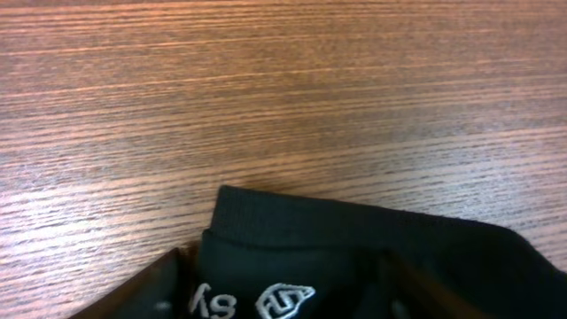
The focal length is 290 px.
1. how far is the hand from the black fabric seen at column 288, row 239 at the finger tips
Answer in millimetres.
8
